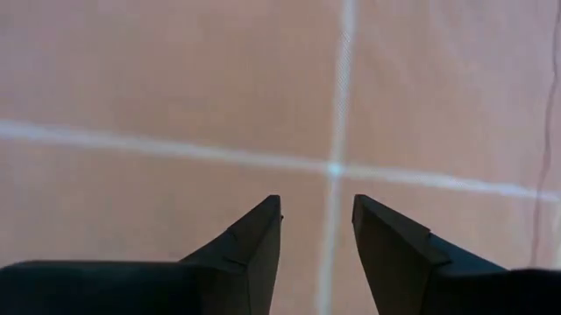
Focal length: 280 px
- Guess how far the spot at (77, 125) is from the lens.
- approx. 14 cm
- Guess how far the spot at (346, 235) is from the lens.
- approx. 18 cm
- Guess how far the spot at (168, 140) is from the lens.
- approx. 15 cm
